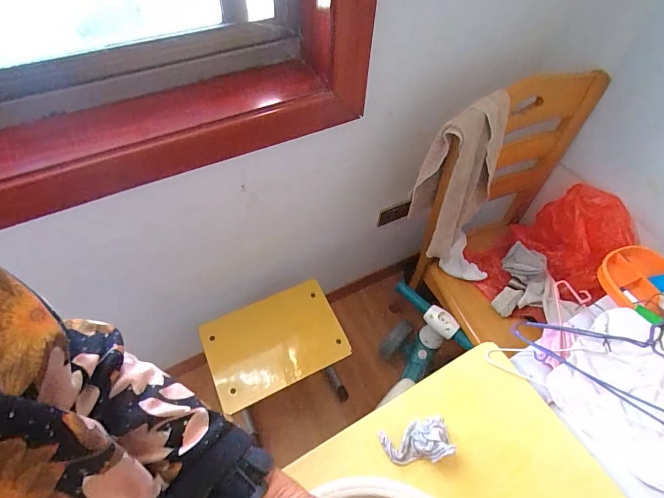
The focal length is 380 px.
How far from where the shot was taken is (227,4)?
740 mm

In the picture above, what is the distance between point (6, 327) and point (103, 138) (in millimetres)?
452

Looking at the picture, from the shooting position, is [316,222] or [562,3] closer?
[562,3]

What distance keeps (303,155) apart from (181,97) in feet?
0.838

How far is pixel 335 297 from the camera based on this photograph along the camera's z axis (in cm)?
148.4

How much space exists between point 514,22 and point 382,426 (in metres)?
0.696

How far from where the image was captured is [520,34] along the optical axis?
2.191 feet

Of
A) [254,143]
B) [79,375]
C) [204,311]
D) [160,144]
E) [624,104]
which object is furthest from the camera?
[204,311]

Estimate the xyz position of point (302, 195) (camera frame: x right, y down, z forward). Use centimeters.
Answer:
(-7.2, -12.9, 92.9)

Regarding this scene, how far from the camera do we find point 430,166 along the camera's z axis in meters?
0.792

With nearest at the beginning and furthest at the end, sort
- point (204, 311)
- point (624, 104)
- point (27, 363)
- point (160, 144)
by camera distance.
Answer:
point (27, 363) → point (160, 144) → point (624, 104) → point (204, 311)

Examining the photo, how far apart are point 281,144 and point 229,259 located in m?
0.368

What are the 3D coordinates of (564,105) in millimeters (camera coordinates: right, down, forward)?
(515, -317, 844)

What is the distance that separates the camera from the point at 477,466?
1.806 ft

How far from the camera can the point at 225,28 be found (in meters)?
0.623

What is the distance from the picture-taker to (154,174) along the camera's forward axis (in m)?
0.626

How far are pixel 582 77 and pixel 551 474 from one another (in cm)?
75.2

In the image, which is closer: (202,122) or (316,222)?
(202,122)

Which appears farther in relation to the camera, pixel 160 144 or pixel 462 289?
pixel 462 289

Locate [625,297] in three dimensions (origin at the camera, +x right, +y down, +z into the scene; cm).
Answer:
(55.6, 9.2, 72.3)

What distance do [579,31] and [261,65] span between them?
58.7cm

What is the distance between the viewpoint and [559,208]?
0.957 m

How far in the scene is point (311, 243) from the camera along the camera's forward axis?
1.094m
